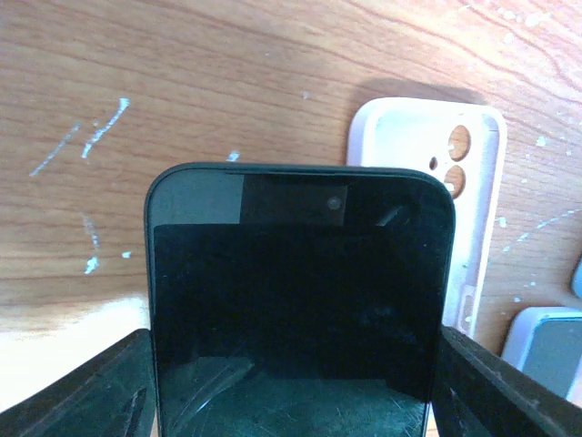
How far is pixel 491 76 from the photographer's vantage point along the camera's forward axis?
159mm

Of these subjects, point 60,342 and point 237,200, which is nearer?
point 237,200

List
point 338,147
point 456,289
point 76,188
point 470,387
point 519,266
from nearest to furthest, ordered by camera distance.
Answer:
point 470,387 < point 76,188 < point 338,147 < point 456,289 < point 519,266

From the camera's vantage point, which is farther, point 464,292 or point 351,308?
point 464,292

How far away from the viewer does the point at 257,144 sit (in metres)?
0.120

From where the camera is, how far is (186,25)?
0.335 ft

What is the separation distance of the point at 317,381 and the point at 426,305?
33 millimetres

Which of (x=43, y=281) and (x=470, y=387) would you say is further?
(x=43, y=281)

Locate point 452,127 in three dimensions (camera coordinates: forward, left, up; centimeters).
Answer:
(15.5, -7.2, 4.1)

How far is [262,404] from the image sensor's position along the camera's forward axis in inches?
3.53

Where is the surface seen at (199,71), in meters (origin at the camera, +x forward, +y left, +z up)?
(0.107, 0.027, 0.045)

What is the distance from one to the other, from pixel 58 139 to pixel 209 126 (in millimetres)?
42

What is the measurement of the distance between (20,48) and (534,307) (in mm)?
268

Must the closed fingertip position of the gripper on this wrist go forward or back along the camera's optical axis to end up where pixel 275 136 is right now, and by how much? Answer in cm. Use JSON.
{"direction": "forward", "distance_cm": 2.6}

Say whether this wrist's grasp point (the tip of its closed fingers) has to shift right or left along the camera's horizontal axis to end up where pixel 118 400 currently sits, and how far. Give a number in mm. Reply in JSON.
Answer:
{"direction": "left", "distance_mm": 37}

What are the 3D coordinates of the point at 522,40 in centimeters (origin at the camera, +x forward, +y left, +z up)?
(16.2, -10.8, 8.2)

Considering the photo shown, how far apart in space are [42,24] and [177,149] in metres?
0.044

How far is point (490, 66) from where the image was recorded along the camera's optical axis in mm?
157

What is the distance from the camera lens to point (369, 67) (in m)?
0.131

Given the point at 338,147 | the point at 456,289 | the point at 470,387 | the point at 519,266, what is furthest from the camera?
the point at 519,266

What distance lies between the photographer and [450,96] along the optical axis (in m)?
0.151

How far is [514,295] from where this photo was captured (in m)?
0.208

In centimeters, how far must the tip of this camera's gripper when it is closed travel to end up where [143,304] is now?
5.3

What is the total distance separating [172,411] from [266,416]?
2.4 cm

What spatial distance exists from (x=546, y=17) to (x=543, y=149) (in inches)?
2.48

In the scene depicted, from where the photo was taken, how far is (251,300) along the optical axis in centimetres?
8.6

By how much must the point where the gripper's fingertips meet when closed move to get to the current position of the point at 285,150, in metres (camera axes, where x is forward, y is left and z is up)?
(0.030, 0.002, 0.059)
